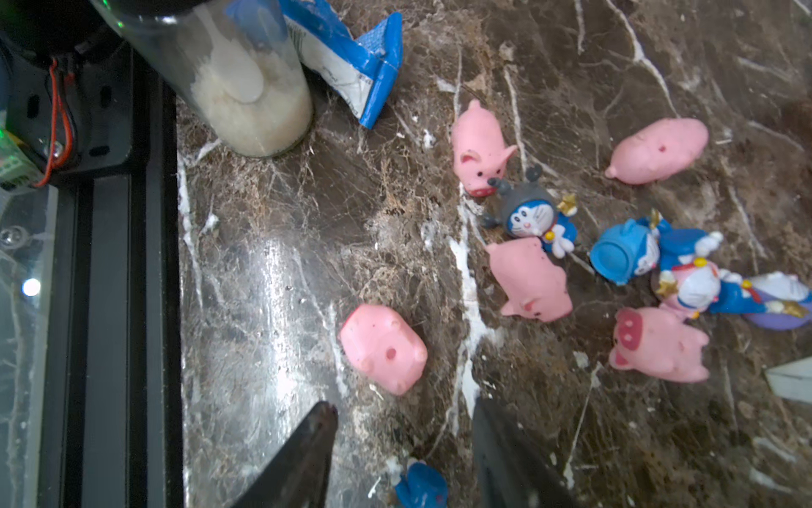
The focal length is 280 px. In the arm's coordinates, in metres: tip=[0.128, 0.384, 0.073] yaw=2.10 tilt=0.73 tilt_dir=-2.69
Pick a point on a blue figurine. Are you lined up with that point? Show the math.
Blue figurine: pixel (422, 489)
Spot straight below the gripper: (400, 391)
Gap right in the image ~ 0.010 m
Gap up in the image ~ -0.038 m
Image right, in the arm's axes = (cos(yaw), sin(yaw)) = (cos(2.10), sin(2.10)) = (-0.505, 0.863)
Image up, in the arm's axes = (-sin(yaw), cos(yaw)) = (-0.863, -0.505)
Move = gap right * image right + gap up * image up = 0.010 * (-0.505, 0.863) + (-0.038) * (-0.863, -0.505) = (0.028, 0.028) m
Target = tip + move = (0.128, 0.384) + (0.028, 0.028) = (0.156, 0.412) m
Length of the move = sqrt(0.028**2 + 0.028**2) = 0.040 m
Lined up (within 0.02 m)? 0.040 >= 0.02, so no
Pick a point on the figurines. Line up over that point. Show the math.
Figurines: pixel (530, 216)
Spot straight below the gripper: (400, 391)
Gap right in the image ~ 0.069 m
Gap up in the image ~ 0.082 m
Image right, in the arm's axes = (cos(yaw), sin(yaw)) = (cos(2.10), sin(2.10)) = (-0.505, 0.863)
Image up, in the arm's axes = (-sin(yaw), cos(yaw)) = (-0.863, -0.505)
Move = gap right * image right + gap up * image up = 0.069 * (-0.505, 0.863) + 0.082 * (-0.863, -0.505) = (-0.106, 0.018) m
Target = tip + move = (0.128, 0.384) + (-0.106, 0.018) = (0.022, 0.402) m
Length of the move = sqrt((-0.106)**2 + 0.018**2) = 0.108 m
Already lined up (within 0.02 m)? 0.108 >= 0.02, so no
